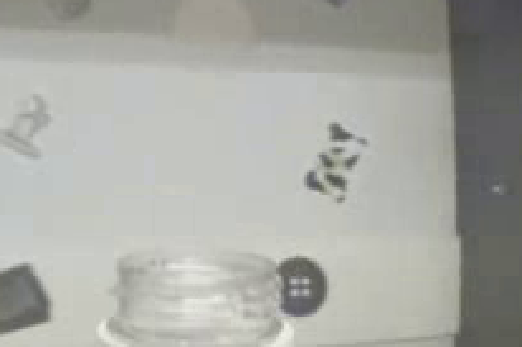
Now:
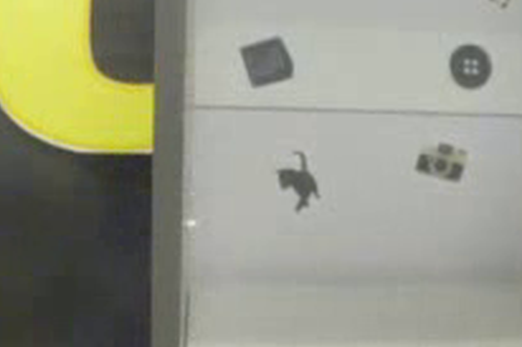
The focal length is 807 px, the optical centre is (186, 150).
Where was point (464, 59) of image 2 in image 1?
[292, 277]
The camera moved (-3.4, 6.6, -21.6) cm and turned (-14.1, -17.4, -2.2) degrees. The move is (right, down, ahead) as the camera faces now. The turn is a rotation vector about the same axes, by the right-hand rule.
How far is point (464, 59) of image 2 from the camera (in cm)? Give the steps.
Same point in image 1: (292, 277)
Lens distortion: too large to triangulate
Depth ≈ 71.3 cm
